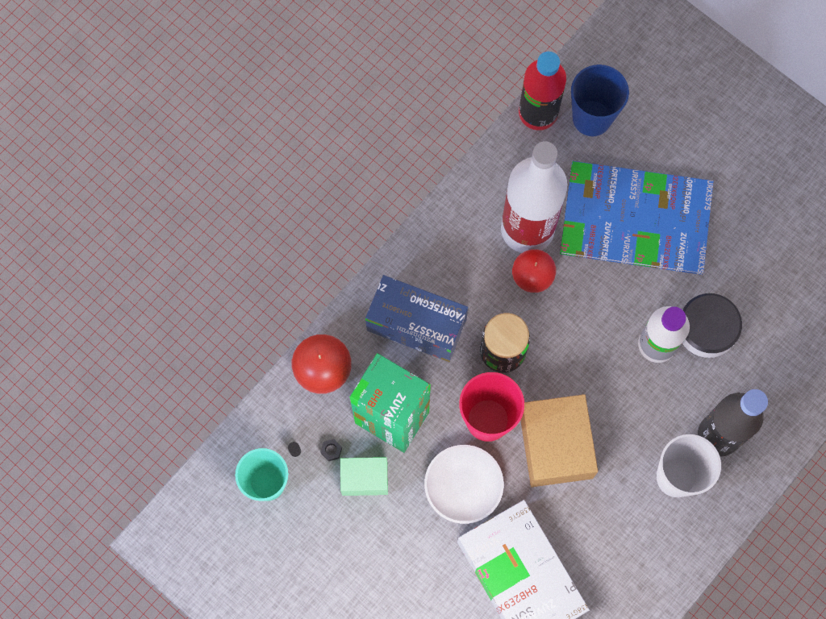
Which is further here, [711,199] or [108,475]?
[108,475]

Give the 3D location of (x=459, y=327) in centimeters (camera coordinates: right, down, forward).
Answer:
(6.2, 2.4, 207.1)

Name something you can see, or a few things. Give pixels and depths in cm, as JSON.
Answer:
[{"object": "bowl", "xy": [464, 483], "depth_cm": 208.7}]

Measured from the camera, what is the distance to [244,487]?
6.670 ft

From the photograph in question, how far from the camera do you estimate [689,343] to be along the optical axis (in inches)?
83.04

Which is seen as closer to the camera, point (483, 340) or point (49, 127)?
point (483, 340)

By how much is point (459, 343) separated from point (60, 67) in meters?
1.340

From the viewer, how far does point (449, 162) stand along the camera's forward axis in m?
3.047

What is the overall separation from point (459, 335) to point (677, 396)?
310mm

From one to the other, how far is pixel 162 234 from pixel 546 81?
115.5 cm

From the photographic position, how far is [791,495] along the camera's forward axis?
287.8cm

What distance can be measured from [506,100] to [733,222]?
0.979 m

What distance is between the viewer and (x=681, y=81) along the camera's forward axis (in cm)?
224.0

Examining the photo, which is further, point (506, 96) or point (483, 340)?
point (506, 96)

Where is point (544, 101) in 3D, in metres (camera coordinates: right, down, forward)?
(0.180, -0.284, 2.119)

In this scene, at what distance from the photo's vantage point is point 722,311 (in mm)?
2116

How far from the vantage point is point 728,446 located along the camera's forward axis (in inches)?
79.76

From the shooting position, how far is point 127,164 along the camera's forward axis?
3047 mm
